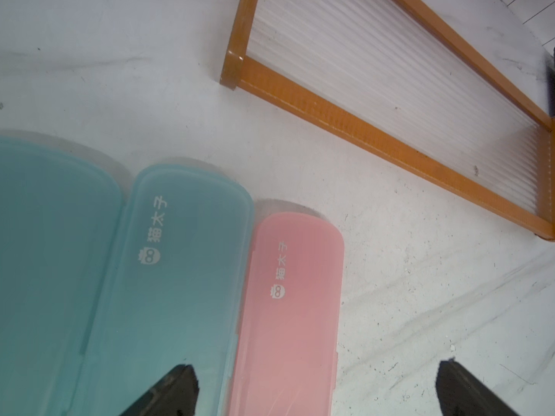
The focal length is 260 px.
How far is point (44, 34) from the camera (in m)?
0.147
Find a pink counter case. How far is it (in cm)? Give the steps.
Location: (295, 298)
Endpoints: (238, 331), (337, 343)
Apparent size = √((337 - 238)² + (343 - 331)²) = 100 px
Actual size ≈ 7.5 cm
Depth = focal length × actual size / apparent size = 260 × 7.5 / 100 = 19.5 cm
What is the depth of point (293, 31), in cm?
21.8
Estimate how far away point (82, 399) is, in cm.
13.0
